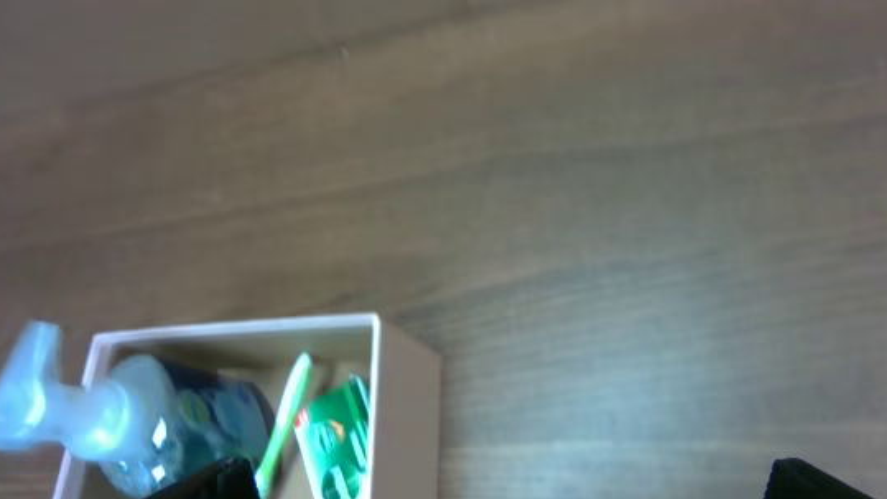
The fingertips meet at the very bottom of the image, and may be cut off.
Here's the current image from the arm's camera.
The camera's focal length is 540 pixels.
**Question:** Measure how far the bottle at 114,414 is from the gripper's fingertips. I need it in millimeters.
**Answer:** 262

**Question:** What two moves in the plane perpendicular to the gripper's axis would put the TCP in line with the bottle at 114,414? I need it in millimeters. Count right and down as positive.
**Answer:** -197, 95

